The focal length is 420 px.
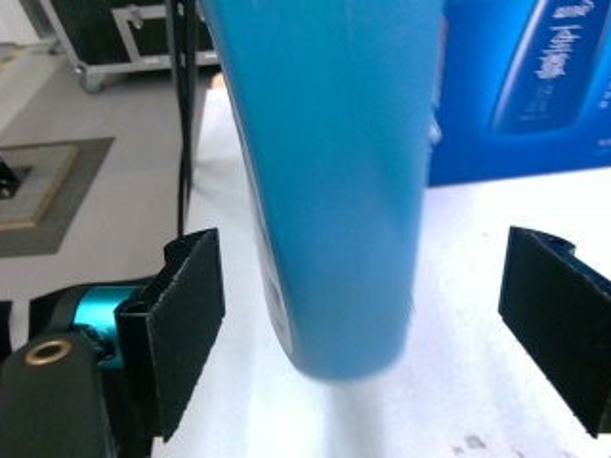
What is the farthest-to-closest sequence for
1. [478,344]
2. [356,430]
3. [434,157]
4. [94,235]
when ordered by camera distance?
[94,235]
[434,157]
[478,344]
[356,430]

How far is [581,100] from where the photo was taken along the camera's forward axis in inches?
11.15

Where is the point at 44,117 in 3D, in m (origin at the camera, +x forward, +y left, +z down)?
(2.021, 1.252, -0.538)

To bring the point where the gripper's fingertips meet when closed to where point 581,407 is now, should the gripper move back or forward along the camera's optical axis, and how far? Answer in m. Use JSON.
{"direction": "back", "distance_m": 0.039}

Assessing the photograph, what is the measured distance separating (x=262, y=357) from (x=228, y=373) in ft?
0.070

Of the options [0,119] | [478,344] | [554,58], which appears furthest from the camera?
[0,119]

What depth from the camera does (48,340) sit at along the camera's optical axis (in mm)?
63

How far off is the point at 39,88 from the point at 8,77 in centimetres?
31.0

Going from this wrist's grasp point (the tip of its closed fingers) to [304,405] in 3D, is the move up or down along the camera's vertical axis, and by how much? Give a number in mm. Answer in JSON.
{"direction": "down", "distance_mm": 89}

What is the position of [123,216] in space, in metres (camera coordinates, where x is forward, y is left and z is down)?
(1.457, 0.631, -0.043)

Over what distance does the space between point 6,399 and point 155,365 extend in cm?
2.0

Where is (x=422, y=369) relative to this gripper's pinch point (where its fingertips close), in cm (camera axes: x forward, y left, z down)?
(11.9, -5.4, 7.3)

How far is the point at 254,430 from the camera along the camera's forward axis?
0.218 meters

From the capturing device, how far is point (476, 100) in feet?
0.914

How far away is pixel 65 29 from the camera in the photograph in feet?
6.735

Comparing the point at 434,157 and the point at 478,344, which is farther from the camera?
the point at 434,157

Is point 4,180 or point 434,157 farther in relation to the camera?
point 4,180

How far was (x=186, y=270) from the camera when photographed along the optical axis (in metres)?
0.084

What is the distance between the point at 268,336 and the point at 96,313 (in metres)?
0.192

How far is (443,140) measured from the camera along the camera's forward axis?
30.1cm

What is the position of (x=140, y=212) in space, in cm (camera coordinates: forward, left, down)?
(145.9, 57.3, -5.7)

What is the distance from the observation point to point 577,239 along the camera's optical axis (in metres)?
0.285

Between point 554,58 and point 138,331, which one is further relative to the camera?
point 554,58

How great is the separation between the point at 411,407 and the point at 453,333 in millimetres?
53

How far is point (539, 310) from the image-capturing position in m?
0.086

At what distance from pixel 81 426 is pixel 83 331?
2.6 cm

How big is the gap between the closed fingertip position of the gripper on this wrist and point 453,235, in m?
0.208
